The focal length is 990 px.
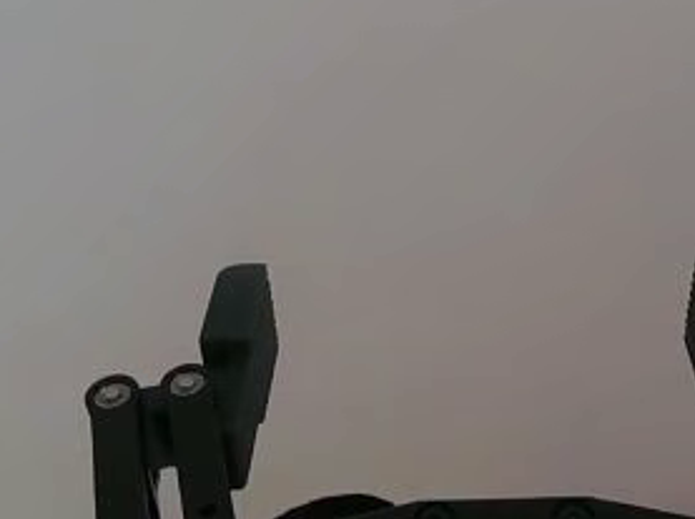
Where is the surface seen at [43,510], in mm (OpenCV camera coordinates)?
(-114, 95, 400)

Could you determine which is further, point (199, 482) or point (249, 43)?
point (249, 43)

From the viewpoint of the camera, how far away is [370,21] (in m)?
0.37

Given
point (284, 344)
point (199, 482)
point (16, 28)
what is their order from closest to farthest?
point (199, 482)
point (16, 28)
point (284, 344)

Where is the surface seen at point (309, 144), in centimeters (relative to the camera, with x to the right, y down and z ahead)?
(-1.4, -4.5, 38.3)

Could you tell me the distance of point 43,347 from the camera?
15.07 inches

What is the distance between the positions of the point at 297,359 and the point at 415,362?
0.05 metres

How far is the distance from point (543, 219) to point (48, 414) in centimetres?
20.7

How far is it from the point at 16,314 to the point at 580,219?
0.22m

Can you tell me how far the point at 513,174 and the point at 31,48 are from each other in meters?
0.19

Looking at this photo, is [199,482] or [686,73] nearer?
[199,482]

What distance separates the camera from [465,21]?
377 millimetres

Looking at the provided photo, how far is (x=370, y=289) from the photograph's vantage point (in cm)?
40.3

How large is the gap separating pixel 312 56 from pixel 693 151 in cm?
16.9

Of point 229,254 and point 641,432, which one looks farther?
point 641,432

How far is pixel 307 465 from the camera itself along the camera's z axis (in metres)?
0.42

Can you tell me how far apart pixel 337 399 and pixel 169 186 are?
0.365 ft

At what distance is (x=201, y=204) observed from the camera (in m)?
0.38

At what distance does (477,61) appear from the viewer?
0.38 m

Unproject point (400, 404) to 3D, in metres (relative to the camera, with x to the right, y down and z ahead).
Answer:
(0.023, 0.060, 0.420)

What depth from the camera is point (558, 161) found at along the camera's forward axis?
1.318 feet

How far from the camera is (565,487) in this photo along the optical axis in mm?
447

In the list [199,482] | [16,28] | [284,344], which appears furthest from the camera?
[284,344]
